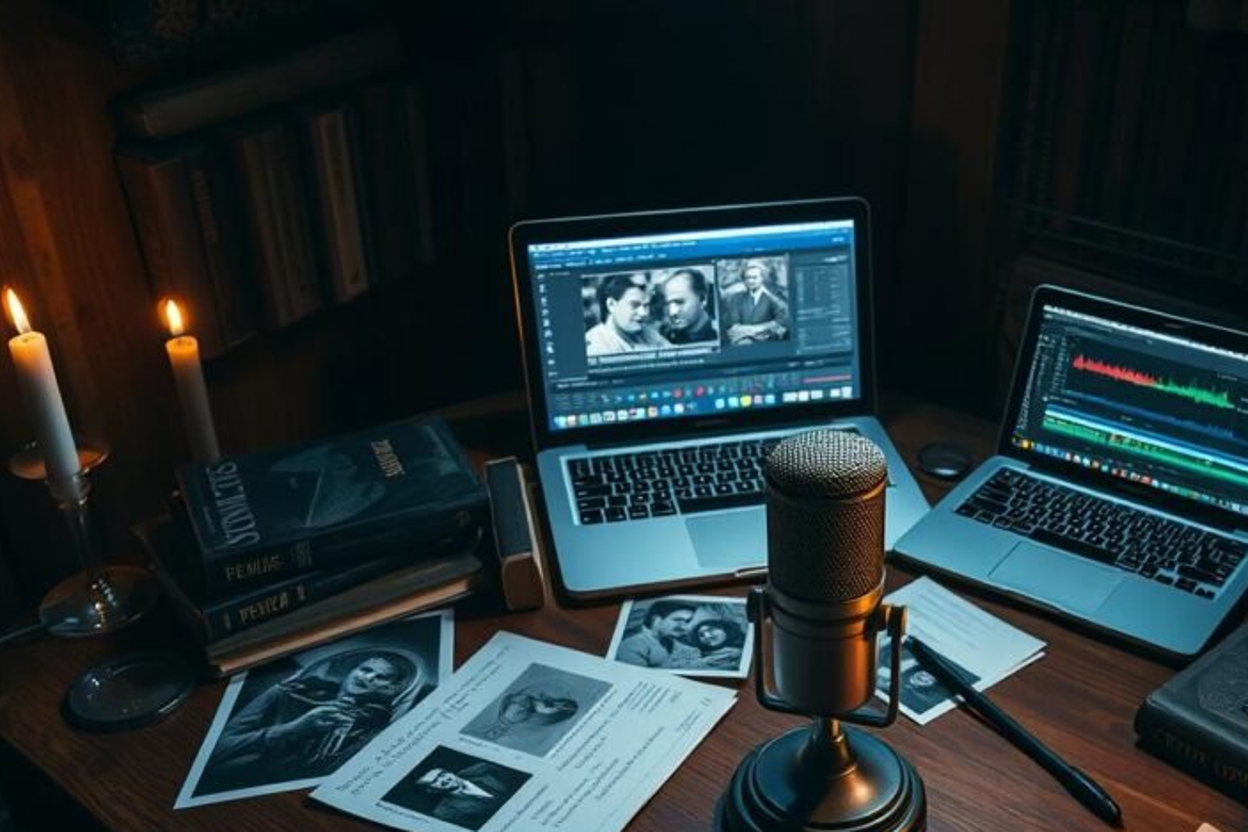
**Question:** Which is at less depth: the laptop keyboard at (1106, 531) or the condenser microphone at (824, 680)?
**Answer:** It looks like the condenser microphone is nearer.

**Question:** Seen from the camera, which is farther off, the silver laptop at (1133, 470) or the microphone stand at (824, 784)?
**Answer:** The silver laptop, I'd say.

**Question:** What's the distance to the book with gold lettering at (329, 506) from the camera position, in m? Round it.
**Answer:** Around 1.2 m.

